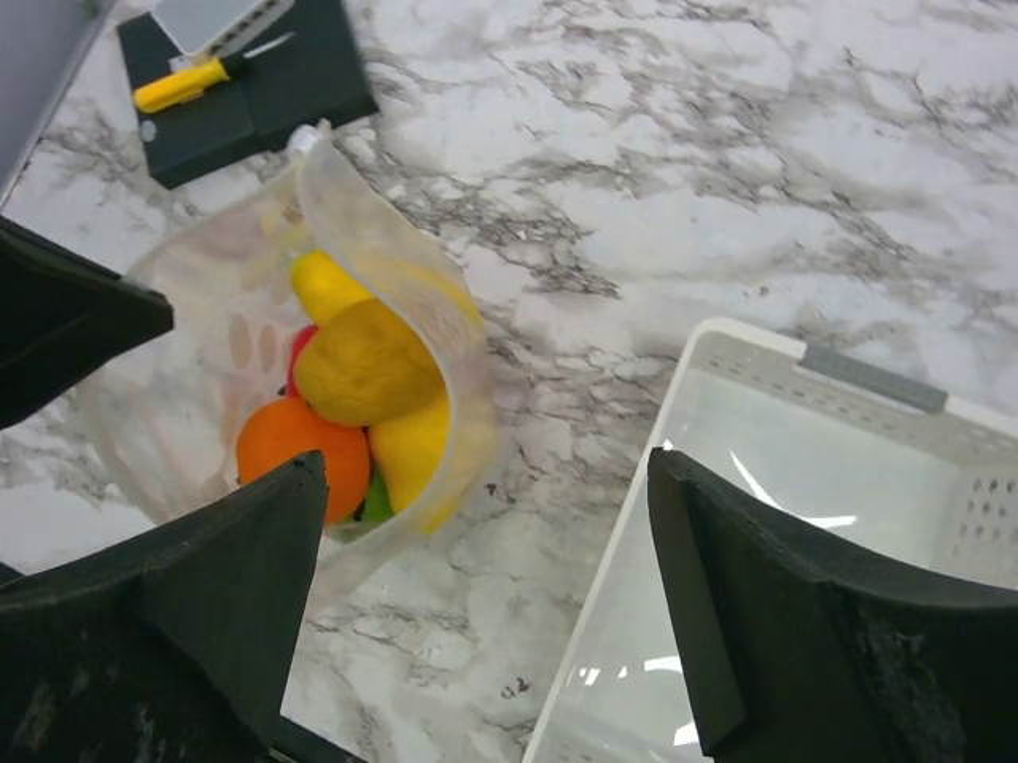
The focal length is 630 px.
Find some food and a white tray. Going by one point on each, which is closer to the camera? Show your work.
Food: at (366, 369), depth ~ 30.5 cm
White tray: at (815, 429), depth ~ 42.8 cm
Comparison: 30.5 < 42.8
Closer: food
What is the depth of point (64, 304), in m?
0.21
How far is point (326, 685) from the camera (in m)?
0.45
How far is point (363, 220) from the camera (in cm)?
28.6
